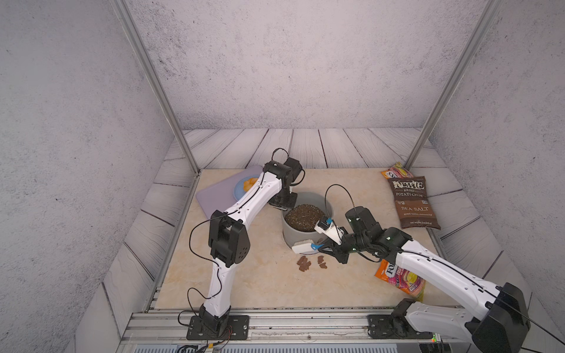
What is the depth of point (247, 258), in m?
0.59
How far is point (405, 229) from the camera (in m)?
0.98
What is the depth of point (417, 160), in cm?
118.8
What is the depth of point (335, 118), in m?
1.03
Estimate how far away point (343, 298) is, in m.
0.81
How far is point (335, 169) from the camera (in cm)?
125.8
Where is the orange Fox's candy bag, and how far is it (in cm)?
(398, 171), 117.7 cm
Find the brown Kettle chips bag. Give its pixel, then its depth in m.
(413, 209), 1.034 m
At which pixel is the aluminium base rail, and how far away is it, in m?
(379, 326), 0.743 m
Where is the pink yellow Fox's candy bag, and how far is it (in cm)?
(407, 282), 81.7 cm
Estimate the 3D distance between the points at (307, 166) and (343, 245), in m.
0.66
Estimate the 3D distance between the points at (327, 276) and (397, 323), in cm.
27.5
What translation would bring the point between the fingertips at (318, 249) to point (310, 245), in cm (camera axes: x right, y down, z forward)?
-2.6, -0.6, 2.0
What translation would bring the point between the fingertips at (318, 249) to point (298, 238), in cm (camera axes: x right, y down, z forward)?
-6.6, -2.4, 5.0
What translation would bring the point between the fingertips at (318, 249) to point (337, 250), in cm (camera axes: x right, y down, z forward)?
4.4, -2.2, -9.7
